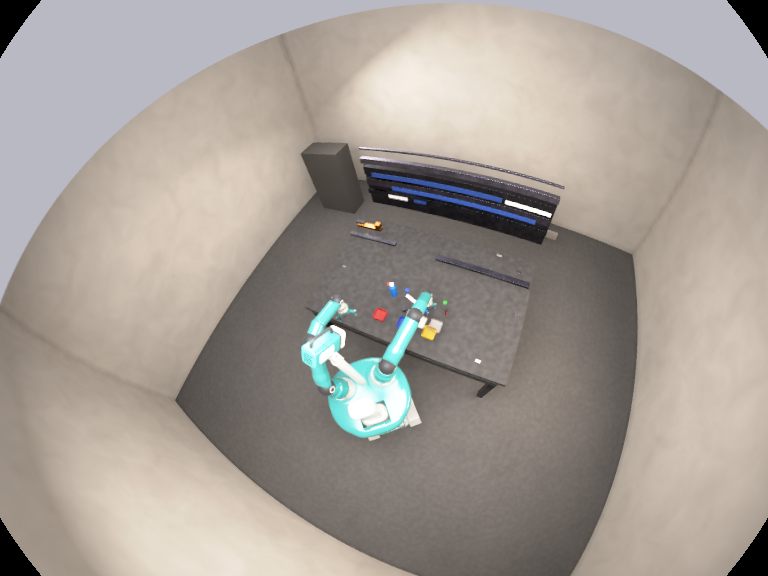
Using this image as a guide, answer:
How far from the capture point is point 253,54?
2.186 metres

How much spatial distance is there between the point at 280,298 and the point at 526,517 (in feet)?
12.243

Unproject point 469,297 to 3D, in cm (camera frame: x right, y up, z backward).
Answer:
(66.2, -7.4, -201.9)

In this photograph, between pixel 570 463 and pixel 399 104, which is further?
pixel 399 104

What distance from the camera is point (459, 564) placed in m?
1.462

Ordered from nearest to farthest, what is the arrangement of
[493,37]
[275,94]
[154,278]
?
[493,37], [154,278], [275,94]

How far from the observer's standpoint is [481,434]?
2137mm

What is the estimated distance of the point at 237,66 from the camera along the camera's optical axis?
83.06 inches

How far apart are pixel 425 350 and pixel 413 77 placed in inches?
115.11

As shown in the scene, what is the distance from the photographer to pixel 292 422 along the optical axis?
2467 mm

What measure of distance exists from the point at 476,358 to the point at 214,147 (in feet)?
11.270

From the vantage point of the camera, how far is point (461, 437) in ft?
7.085

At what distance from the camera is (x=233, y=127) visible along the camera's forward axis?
2514mm

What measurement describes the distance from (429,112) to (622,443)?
14.297 ft

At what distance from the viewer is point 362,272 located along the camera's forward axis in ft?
7.573

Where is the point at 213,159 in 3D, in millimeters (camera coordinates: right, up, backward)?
(-1994, 1503, -2468)

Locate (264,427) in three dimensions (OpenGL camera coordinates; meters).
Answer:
(-1.299, -1.516, -2.464)

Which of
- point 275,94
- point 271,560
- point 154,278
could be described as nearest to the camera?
point 271,560

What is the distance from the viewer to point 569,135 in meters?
2.128

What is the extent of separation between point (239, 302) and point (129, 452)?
2522mm

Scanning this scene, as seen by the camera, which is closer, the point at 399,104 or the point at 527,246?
the point at 399,104

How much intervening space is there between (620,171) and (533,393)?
2691 mm

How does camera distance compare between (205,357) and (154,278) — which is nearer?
(154,278)
